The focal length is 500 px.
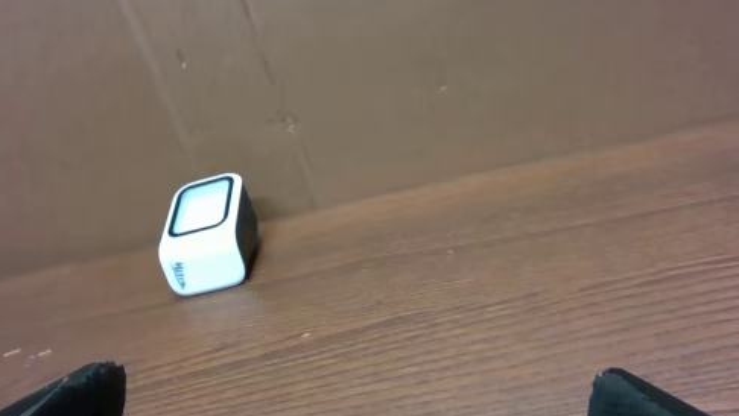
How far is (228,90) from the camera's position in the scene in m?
0.609

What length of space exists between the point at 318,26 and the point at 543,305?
0.391 metres

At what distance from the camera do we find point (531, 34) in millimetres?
554

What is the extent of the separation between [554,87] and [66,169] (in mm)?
654

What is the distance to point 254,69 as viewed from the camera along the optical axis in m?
0.595

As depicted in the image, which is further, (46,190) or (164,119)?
(46,190)

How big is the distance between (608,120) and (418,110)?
0.224m

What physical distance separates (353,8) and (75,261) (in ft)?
1.835

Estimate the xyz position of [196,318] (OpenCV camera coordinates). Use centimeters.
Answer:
(-17.7, 11.3, 49.9)

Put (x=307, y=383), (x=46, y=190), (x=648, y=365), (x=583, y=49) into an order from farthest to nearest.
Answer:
(x=46, y=190), (x=583, y=49), (x=307, y=383), (x=648, y=365)

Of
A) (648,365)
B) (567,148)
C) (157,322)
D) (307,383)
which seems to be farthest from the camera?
(567,148)

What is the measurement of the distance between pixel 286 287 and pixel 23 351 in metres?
0.309

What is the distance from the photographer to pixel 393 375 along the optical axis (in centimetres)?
35.8

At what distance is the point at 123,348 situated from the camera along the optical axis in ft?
1.589

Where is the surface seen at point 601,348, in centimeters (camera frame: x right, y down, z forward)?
(15.4, 9.4, 33.1)

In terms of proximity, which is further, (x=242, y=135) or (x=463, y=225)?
(x=242, y=135)

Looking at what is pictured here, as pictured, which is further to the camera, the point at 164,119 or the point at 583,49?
the point at 164,119

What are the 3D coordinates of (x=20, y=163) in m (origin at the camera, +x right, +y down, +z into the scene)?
(-0.493, -0.063, 0.680)

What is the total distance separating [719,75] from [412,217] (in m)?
0.378

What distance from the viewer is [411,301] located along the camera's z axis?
43.1cm

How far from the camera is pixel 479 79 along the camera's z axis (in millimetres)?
579

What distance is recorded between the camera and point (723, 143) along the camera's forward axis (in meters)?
0.533

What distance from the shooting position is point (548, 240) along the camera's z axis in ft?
1.501
